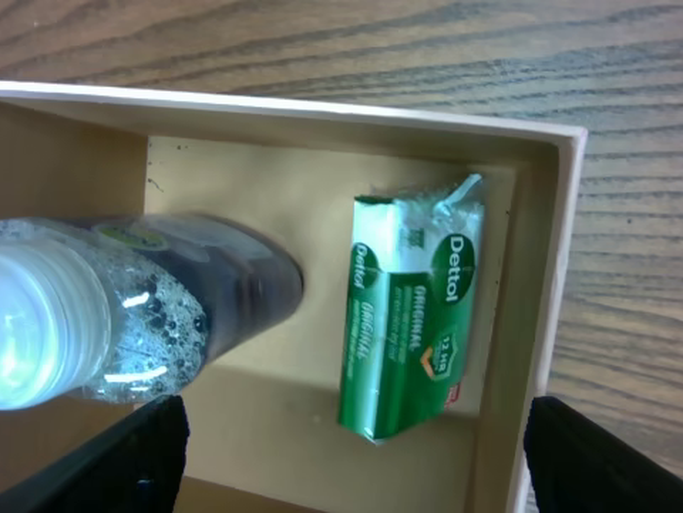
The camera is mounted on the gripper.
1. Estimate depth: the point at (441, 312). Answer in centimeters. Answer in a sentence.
The range from the camera to the point at (441, 312) is 18.0 cm.
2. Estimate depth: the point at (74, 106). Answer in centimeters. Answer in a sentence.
The range from the camera to the point at (74, 106) is 14.6 cm.
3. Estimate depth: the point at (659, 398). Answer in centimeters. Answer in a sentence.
The range from the camera to the point at (659, 398) is 19.6 cm.
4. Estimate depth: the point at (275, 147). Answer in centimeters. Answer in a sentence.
The range from the camera to the point at (275, 147) is 22.2 cm.
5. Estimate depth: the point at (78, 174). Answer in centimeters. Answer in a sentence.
The range from the camera to the point at (78, 174) is 19.7 cm.
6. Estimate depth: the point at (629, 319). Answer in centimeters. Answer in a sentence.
The range from the camera to the point at (629, 319) is 19.5 cm.
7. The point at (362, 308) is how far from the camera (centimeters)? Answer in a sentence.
The camera sees the point at (362, 308) at a depth of 16.7 cm.
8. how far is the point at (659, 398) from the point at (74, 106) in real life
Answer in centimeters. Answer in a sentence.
The direct distance between the point at (74, 106) and the point at (659, 398) works out to 25.2 cm.
